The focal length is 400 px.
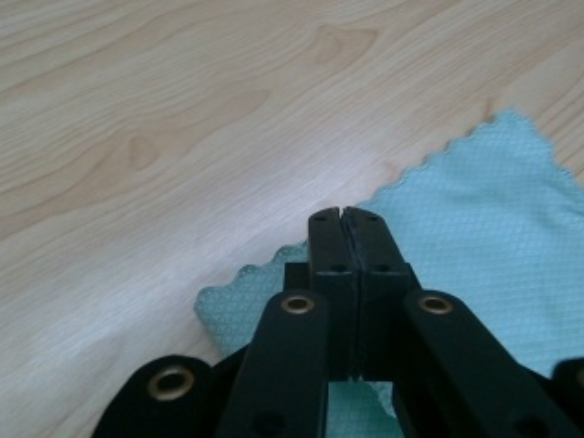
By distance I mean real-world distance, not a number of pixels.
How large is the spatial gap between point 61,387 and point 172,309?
0.04 m

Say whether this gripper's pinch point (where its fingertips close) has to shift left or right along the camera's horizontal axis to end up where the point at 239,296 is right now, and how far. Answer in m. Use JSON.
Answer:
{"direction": "left", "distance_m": 0.027}

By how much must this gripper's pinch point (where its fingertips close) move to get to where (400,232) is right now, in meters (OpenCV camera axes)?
(0.026, -0.003, 0.029)

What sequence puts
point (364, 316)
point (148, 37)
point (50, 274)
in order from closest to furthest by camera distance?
point (364, 316)
point (50, 274)
point (148, 37)

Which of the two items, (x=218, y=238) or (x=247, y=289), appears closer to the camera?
(x=247, y=289)

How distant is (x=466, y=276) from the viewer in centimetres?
14.3

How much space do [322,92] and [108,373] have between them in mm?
135

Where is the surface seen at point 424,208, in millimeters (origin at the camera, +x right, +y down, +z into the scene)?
(52, -4, 153)

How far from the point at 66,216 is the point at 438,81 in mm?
167

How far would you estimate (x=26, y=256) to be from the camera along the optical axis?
0.13 m

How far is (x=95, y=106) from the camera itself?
161mm

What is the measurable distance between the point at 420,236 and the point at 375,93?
7.1cm

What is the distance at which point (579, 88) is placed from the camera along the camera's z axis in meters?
0.19

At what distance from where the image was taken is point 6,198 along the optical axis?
0.14 m

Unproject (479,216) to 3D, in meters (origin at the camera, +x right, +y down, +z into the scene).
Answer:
(0.074, -0.001, 0.154)

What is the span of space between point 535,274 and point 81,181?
0.17 metres

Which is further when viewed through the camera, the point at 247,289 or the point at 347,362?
the point at 247,289

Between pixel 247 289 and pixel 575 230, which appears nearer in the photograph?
pixel 247 289

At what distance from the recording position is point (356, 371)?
0.271 feet

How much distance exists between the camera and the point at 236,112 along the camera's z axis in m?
0.17

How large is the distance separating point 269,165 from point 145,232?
5.3 centimetres

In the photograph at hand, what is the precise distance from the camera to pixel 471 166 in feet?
0.54

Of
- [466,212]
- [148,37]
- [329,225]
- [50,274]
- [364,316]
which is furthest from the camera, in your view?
[148,37]

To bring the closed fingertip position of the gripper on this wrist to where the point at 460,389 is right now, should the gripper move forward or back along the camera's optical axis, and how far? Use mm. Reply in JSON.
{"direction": "back", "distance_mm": 61}

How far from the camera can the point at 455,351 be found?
0.197 feet

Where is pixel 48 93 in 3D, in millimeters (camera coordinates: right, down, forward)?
(-98, -50, 162)

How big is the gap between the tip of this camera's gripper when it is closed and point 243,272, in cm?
3.2
